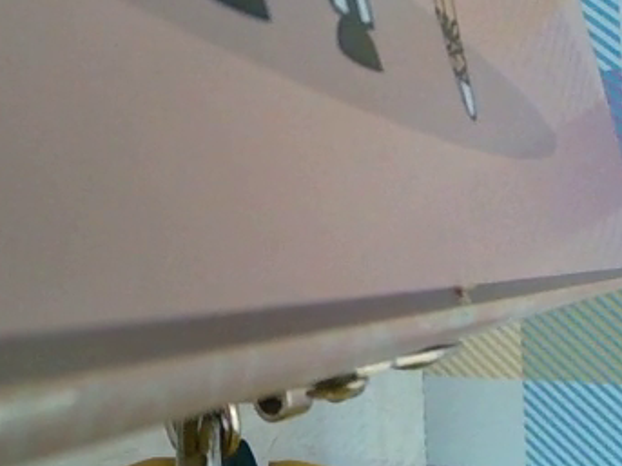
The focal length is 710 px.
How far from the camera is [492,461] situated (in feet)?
2.224

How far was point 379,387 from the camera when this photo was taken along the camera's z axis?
507 millimetres

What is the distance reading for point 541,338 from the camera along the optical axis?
65.4 centimetres

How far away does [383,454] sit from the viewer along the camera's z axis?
0.510 m

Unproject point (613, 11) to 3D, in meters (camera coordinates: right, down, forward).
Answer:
(0.245, -0.181, 0.611)

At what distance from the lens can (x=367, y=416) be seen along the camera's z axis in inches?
18.76

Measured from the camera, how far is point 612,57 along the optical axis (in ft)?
2.015

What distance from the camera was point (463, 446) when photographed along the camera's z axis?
0.686 m

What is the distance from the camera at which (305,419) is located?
376mm

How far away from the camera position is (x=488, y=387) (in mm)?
673
